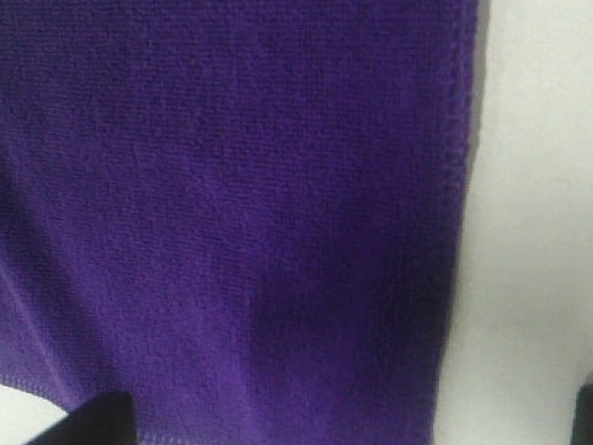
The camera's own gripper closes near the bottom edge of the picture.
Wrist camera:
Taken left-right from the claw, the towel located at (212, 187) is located 3.2 cm to the left.
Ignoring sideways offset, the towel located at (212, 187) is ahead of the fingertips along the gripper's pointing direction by 4.2 cm.
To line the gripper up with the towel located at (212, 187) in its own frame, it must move 3.9 cm up.
